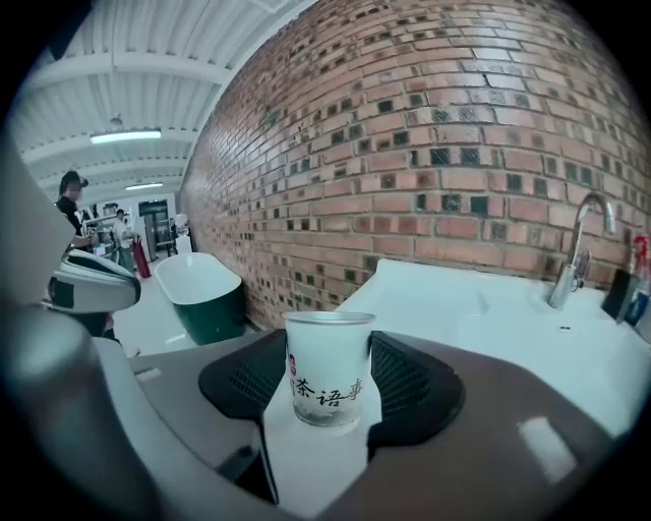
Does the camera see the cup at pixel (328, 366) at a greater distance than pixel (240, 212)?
no
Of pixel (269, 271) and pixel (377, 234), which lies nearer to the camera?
pixel (377, 234)
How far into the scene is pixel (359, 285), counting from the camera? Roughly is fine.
about 523 millimetres
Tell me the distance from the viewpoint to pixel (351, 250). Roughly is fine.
about 512 millimetres
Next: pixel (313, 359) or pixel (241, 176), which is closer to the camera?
pixel (313, 359)
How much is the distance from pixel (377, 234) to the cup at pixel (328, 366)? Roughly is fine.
about 416 millimetres
